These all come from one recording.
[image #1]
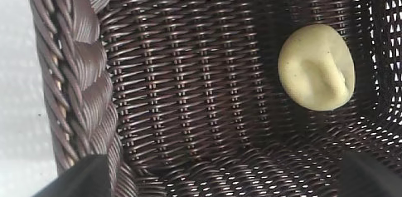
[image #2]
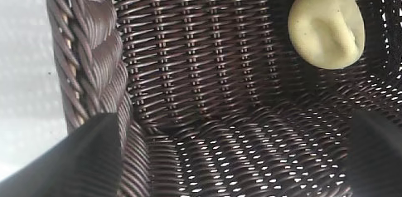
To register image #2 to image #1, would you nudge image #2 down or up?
down
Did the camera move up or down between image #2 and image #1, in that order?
up
